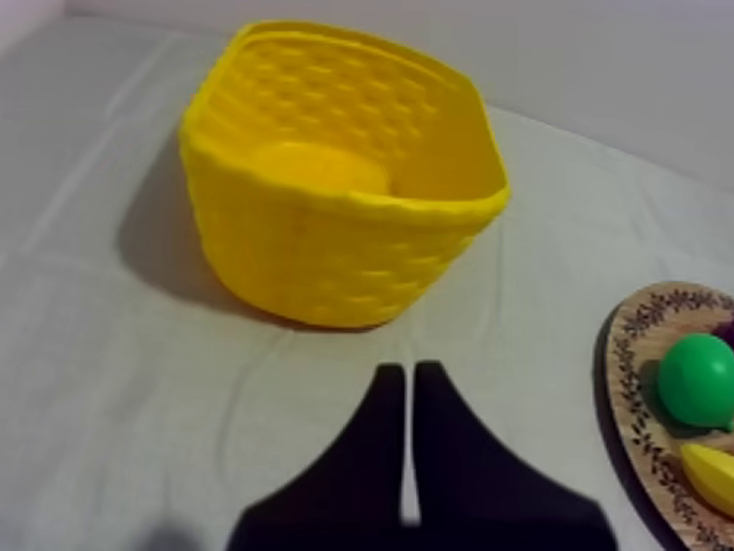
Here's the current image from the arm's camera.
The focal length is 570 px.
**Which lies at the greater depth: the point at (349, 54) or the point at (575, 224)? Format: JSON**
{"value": "point at (575, 224)"}

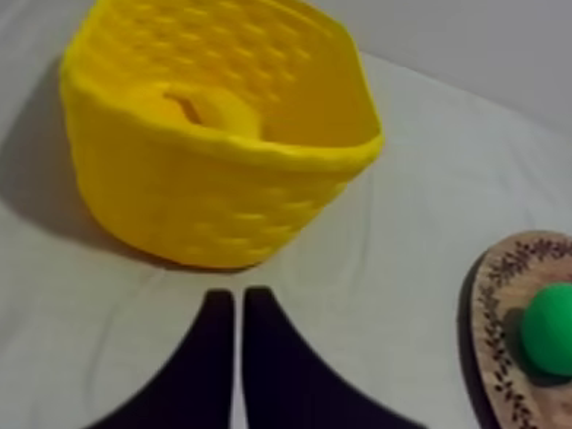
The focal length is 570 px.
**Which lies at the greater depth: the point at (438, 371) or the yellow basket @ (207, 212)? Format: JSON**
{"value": "point at (438, 371)"}

